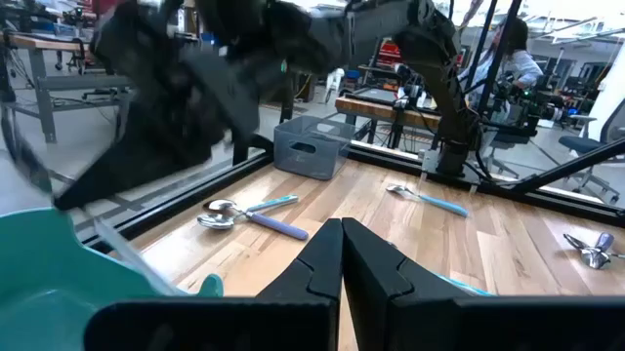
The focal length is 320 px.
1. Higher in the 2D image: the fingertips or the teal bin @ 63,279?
the fingertips
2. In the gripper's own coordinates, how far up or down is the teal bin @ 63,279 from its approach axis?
0.127 m down
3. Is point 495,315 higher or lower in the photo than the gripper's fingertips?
lower
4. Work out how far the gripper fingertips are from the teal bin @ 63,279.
0.302 m
